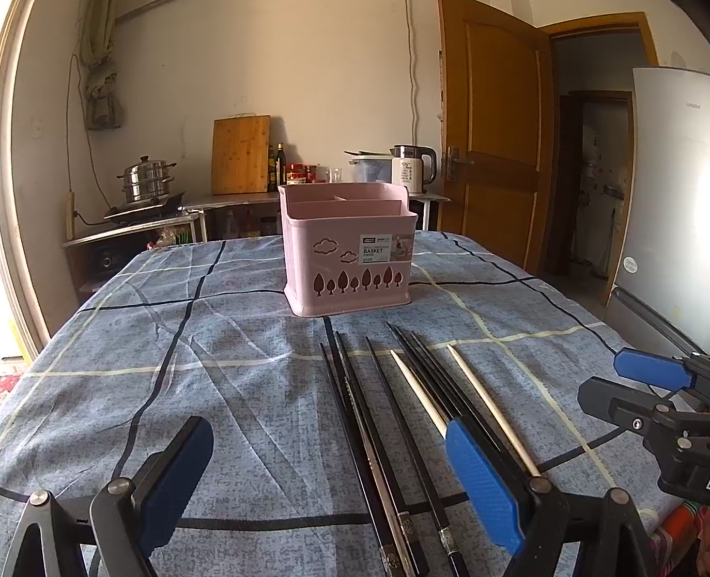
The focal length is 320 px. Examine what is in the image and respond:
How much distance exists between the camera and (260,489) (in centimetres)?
14.9

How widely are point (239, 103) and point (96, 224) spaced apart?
0.997 meters

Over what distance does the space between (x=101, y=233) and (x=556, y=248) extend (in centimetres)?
361.8

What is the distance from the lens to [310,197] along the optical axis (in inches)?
15.28

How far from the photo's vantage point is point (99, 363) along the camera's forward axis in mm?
241

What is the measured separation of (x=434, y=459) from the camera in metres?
0.177

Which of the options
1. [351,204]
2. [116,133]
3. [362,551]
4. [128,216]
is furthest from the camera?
[116,133]

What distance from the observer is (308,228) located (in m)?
0.316

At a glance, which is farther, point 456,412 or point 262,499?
point 456,412

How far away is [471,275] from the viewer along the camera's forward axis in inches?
19.07

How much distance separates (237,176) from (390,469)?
166.2cm

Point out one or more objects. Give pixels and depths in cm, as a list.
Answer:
- pink plastic basket [346,250]: 34.1 cm

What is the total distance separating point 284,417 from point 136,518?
0.543 feet

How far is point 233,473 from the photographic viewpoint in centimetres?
15.7

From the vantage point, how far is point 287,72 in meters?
1.432

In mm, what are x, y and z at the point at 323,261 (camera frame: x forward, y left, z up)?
(336, 33, 29)

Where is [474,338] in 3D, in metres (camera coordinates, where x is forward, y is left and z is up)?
(0.314, -0.125, -0.049)

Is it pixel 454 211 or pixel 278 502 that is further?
pixel 454 211
